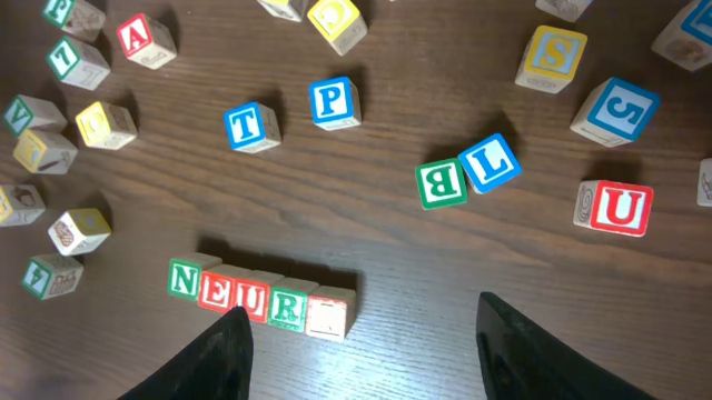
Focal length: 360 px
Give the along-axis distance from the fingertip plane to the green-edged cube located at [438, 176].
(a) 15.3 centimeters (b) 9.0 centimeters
(a) 15.3 centimeters
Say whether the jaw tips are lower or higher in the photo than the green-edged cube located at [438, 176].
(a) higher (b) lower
(b) lower
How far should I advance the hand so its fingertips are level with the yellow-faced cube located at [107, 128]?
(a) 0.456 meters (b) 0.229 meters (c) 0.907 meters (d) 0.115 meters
(b) 0.229 meters
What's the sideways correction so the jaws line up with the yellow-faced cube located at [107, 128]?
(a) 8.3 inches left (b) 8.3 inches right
(a) 8.3 inches left
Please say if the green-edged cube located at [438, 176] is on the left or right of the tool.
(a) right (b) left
(a) right
